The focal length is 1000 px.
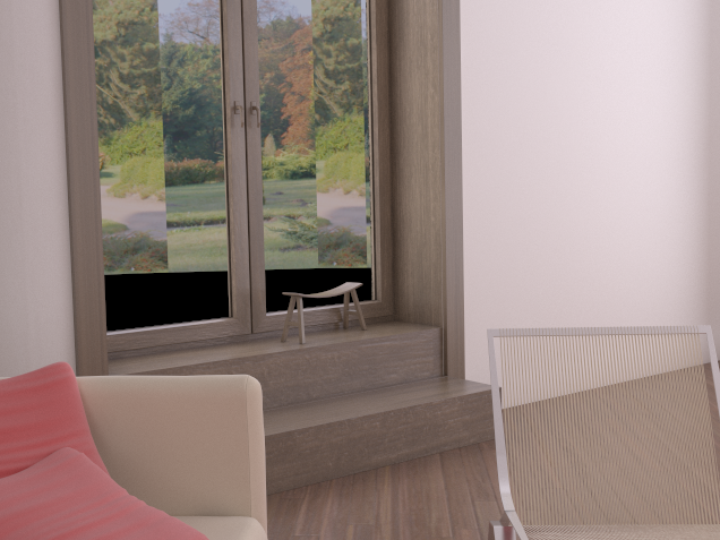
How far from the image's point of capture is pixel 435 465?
4.31m

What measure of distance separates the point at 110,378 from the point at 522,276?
3.26 m

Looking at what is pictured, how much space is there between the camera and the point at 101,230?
12.6ft

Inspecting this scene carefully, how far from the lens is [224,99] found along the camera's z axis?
4599 mm

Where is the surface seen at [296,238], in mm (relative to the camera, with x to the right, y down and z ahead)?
(-313, -155, 4894)

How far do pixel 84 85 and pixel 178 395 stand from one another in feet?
5.78

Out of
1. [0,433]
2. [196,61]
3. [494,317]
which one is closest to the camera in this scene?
[0,433]

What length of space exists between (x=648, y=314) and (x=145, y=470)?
426 centimetres

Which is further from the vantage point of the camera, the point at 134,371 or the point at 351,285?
the point at 351,285

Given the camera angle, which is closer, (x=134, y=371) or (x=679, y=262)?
(x=134, y=371)

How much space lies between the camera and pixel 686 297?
6.30 m

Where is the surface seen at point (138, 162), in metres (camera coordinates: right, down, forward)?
(-0.96, -0.47, 4.35)

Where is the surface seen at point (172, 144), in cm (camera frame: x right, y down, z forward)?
(-83, -56, 445)

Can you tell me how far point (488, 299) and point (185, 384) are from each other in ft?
9.76

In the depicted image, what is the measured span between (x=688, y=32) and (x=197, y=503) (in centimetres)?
485

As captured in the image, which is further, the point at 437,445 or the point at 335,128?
the point at 335,128

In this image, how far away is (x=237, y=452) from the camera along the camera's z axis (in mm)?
2452

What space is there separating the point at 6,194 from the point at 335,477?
67.7 inches

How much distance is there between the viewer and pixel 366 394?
15.2 ft

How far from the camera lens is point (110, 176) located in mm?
4272

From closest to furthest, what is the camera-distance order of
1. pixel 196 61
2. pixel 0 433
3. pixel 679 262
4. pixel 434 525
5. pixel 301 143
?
pixel 0 433 → pixel 434 525 → pixel 196 61 → pixel 301 143 → pixel 679 262

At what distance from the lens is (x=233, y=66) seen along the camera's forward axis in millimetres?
4597

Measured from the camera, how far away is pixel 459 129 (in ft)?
16.3
